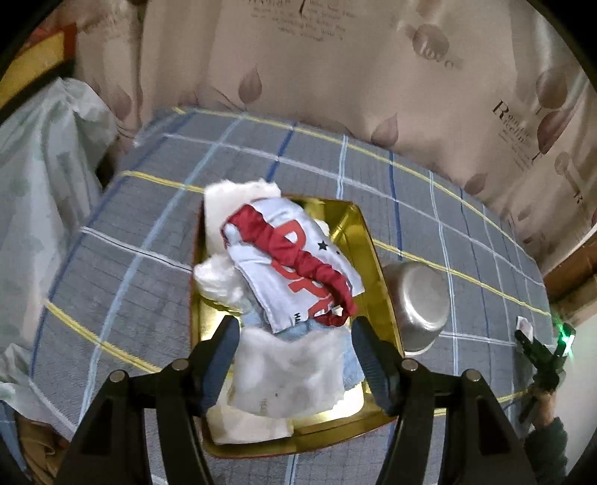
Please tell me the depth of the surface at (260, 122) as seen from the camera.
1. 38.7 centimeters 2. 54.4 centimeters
1
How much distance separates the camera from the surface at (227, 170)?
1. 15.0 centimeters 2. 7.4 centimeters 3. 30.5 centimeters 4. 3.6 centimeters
3
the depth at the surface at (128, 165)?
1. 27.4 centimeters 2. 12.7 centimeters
1
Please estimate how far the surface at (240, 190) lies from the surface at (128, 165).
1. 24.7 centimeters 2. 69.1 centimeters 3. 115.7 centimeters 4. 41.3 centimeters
1
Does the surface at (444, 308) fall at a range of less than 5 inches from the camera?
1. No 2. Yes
1
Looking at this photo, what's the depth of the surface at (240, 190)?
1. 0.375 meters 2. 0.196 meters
2
